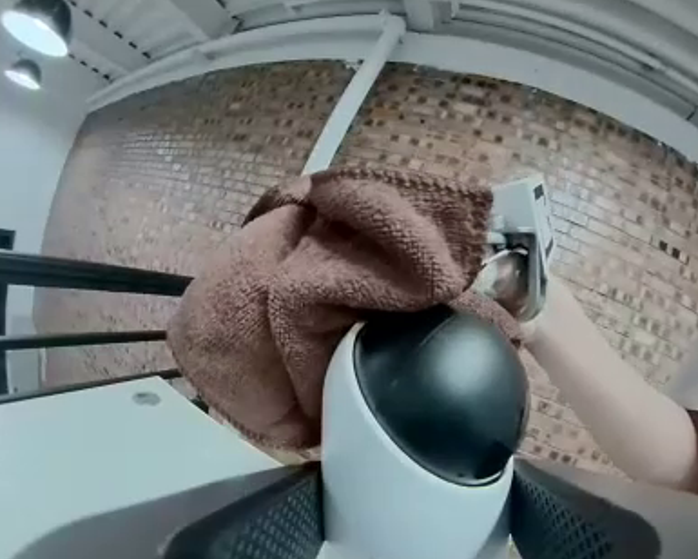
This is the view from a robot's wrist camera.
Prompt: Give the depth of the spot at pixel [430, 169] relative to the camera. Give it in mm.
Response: 1159 millimetres

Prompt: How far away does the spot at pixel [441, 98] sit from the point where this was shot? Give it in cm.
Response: 119.7 centimetres

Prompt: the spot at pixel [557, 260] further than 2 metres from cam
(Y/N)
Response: N

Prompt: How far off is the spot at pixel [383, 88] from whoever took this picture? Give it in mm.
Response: 1329 millimetres

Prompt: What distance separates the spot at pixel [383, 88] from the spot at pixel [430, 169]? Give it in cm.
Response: 57.3 centimetres

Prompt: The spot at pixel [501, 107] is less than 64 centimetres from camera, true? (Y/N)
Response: N

